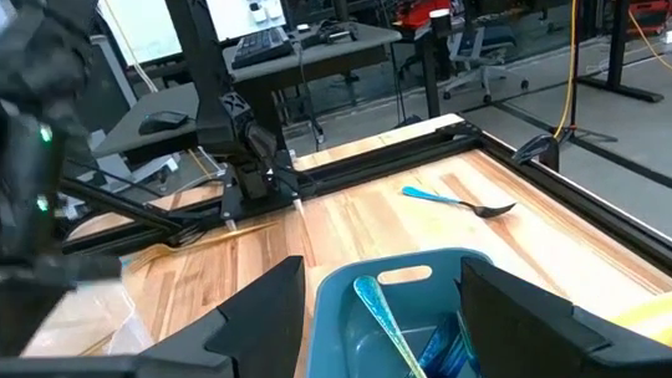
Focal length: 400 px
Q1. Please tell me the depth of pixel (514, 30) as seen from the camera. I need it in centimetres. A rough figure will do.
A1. Approx. 334 centimetres.

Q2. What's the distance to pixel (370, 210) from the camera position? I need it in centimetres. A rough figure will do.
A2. Approx. 57 centimetres.

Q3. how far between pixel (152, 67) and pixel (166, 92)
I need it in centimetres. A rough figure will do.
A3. Approx. 165 centimetres.

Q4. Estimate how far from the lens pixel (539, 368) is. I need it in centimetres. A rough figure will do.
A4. Approx. 7 centimetres.

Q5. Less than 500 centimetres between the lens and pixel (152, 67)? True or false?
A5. True.

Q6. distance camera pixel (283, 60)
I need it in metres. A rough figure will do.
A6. Approx. 1.00 metres.

